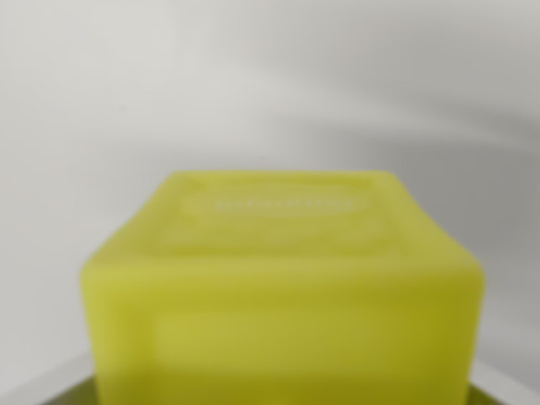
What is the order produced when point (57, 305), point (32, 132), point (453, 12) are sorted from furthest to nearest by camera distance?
point (57, 305) → point (32, 132) → point (453, 12)

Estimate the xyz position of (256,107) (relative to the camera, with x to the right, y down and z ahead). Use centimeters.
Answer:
(-0.6, -4.6, 22.5)

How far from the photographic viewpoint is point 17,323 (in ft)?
0.858

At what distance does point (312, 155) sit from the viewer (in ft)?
0.757

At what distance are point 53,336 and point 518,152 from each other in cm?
26.2

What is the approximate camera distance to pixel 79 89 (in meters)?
0.225

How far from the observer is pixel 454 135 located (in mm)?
226

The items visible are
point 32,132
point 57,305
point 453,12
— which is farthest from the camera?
point 57,305

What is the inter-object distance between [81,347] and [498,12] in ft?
0.890

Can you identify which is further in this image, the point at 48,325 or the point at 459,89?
the point at 48,325

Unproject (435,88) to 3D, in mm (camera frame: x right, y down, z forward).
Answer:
(79, -54, 220)

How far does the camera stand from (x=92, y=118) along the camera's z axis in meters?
0.229

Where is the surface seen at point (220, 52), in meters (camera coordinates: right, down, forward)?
(-0.023, -0.070, 0.218)

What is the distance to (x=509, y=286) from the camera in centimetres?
24.8

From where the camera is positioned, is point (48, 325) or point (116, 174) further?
point (48, 325)

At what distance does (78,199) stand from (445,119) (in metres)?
0.186

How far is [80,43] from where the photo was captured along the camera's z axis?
8.62 inches

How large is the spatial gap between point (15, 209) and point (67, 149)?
0.142ft

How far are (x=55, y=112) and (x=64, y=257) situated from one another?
0.075 metres

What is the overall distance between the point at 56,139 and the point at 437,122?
0.606ft

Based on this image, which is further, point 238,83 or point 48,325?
point 48,325

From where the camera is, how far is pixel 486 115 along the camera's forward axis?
0.730ft

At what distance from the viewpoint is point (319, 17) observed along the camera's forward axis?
0.697 ft
